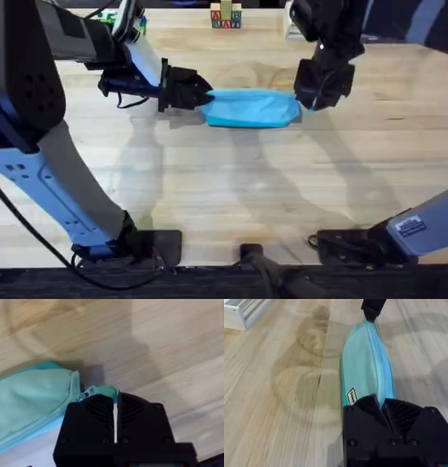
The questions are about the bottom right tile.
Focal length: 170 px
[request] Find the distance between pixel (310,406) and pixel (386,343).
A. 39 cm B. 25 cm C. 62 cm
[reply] B
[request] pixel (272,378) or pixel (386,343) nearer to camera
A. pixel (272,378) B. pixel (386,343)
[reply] A
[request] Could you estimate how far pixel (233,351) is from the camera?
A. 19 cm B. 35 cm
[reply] B
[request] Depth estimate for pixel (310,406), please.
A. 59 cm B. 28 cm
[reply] B
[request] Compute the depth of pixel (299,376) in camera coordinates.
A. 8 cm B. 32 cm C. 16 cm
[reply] B
